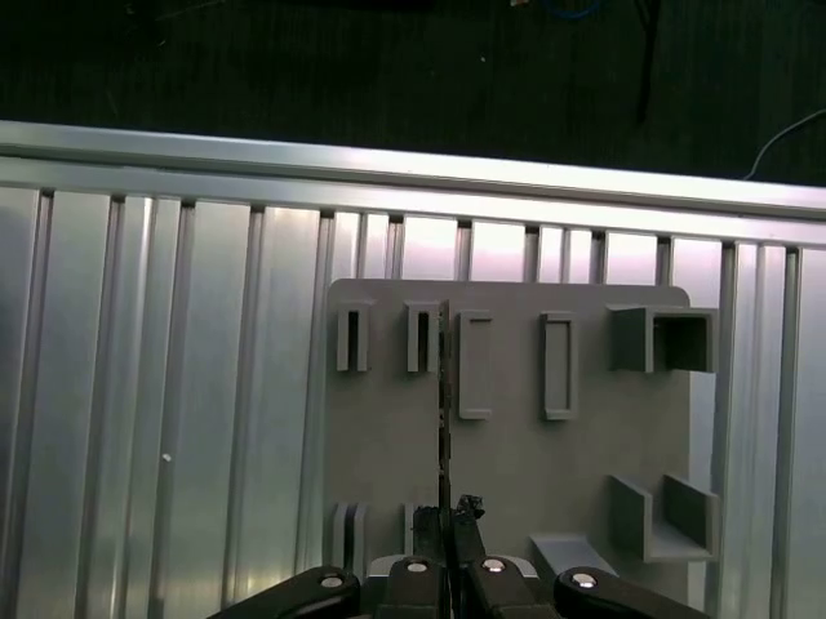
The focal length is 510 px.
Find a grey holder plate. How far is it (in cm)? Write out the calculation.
Position in the image: (572, 396)
Edges: (325, 434), (687, 442)
Span in pixels = sqrt((687 - 325)^2 + (442 - 434)^2) = 362 px
Actual span: about 20.4 cm
Depth = focal length * actual span / span in pixels = 510 * 20.4 / 362 = 28.7 cm
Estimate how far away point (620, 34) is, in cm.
114.3
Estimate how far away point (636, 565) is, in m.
0.286
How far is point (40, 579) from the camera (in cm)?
27.8
